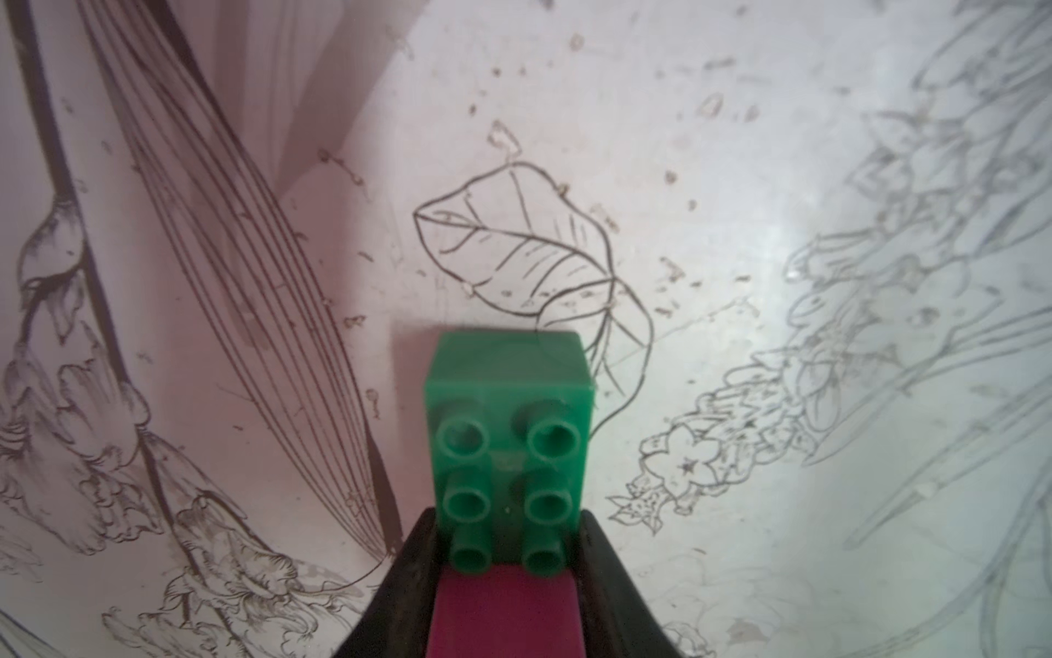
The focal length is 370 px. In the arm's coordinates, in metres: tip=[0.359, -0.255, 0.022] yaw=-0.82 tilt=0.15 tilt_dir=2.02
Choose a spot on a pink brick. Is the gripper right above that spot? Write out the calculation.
Pink brick: pixel (504, 609)
Where the gripper would land: (509, 531)
Error right in the image ≈ 0.002 m
Error up in the image ≈ -0.003 m
Image right, in the arm's axes = (cos(yaw), sin(yaw)) = (cos(-0.82), sin(-0.82)) = (0.682, -0.731)
Image up, in the arm's axes = (-sin(yaw), cos(yaw)) = (0.731, 0.682)
Move = error right · image right + error up · image up = 0.002 · (0.682, -0.731) + (-0.003) · (0.731, 0.682) = (-0.001, -0.004) m
Goal = tip + move = (0.359, -0.255) + (-0.001, -0.004) = (0.358, -0.259) m
Length of the move = √((-0.001)² + (-0.004)²) = 0.004 m
Lined up (within 0.02 m)? 0.004 < 0.02, so yes
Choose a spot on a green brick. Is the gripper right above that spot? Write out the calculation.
Green brick: pixel (508, 434)
Where the gripper would land: (509, 531)
Error right in the image ≈ 0.001 m
Error up in the image ≈ 0.035 m
Image right, in the arm's axes = (cos(yaw), sin(yaw)) = (cos(-0.82), sin(-0.82)) = (0.682, -0.731)
Image up, in the arm's axes = (-sin(yaw), cos(yaw)) = (0.731, 0.682)
Move = error right · image right + error up · image up = 0.001 · (0.682, -0.731) + 0.035 · (0.731, 0.682) = (0.026, 0.023) m
Goal = tip + move = (0.359, -0.255) + (0.026, 0.023) = (0.385, -0.232) m
Length of the move = √(0.026² + 0.023²) = 0.035 m
Lined up (within 0.02 m)? 0.035 ≥ 0.02, so no
